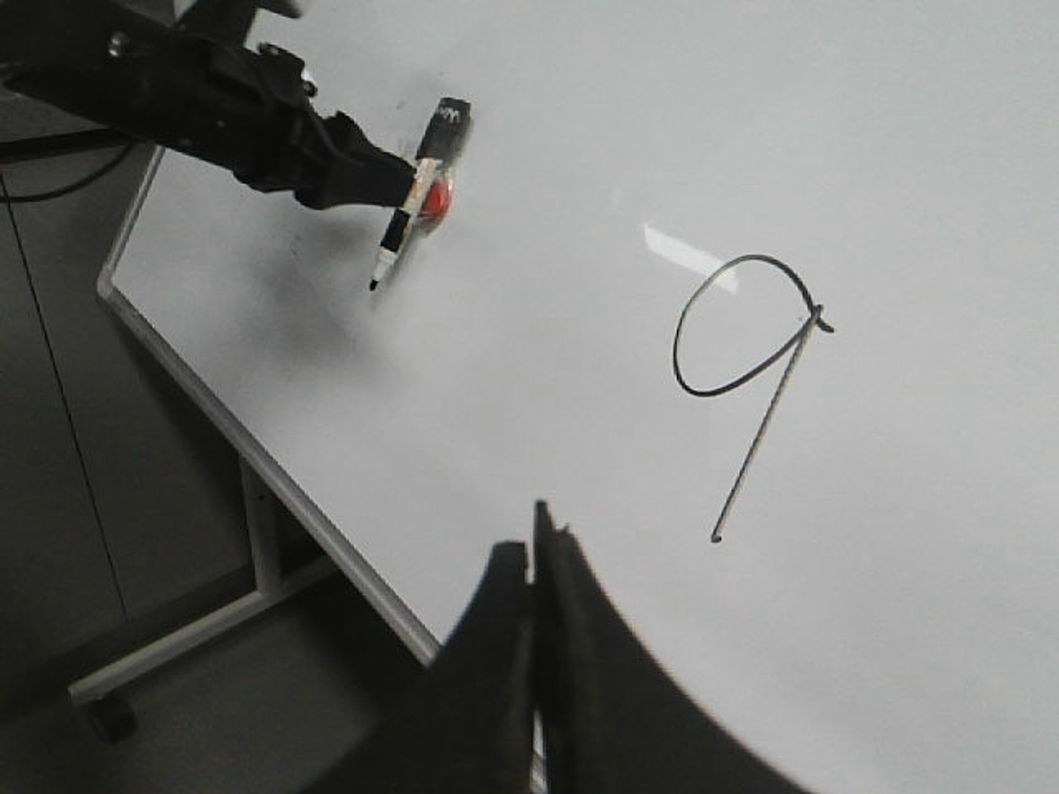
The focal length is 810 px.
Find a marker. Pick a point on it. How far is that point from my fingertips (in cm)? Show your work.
Where the fingertips would meet: pixel (545, 601), depth ≈ 11.7 cm
Marker: pixel (447, 128), depth ≈ 54.3 cm
Ahead = object depth − fingertip depth = 54.3 − 11.7 = 42.6 cm
Right of the fingertips ≈ -5.4 cm
Down from the fingertips ≈ -19.8 cm
Straight-line distance = √(ahead² + right² + down²) = √(42.6² + (-5.4)² + (-19.8)²) = 47.3 cm
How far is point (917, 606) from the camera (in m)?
0.351
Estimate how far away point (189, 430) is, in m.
1.102
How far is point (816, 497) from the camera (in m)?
0.384
